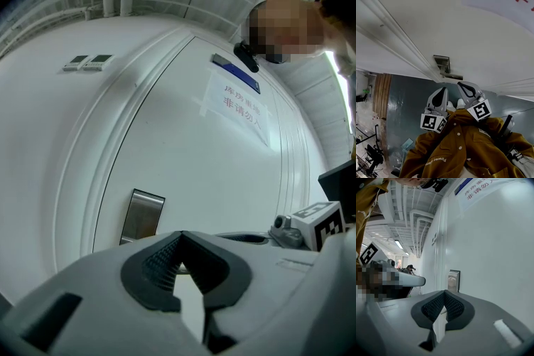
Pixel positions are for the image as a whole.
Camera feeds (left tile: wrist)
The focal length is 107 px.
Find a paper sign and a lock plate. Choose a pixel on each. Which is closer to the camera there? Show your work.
Paper sign: at (239, 107), depth ~ 30.9 cm
Lock plate: at (141, 216), depth ~ 20.8 cm
Depths: 20.8 < 30.9
Closer to the camera: lock plate
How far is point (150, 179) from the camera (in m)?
0.222
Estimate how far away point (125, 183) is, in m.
0.208
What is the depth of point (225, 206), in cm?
26.4
